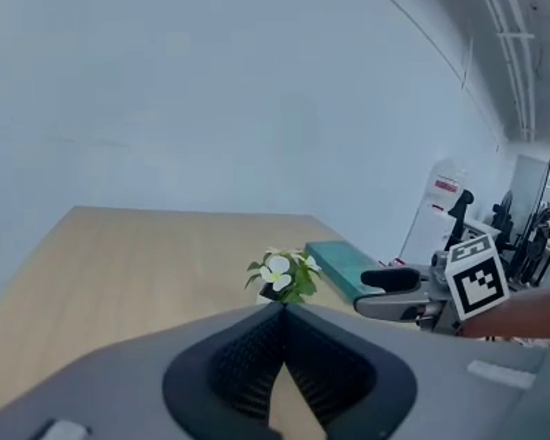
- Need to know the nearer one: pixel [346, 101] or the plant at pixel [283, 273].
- the plant at pixel [283, 273]
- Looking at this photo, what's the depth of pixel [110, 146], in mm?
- 585mm
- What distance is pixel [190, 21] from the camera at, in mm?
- 513mm
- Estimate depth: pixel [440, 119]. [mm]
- 1317mm
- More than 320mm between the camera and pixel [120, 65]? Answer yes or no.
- yes
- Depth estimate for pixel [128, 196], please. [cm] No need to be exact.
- 68cm
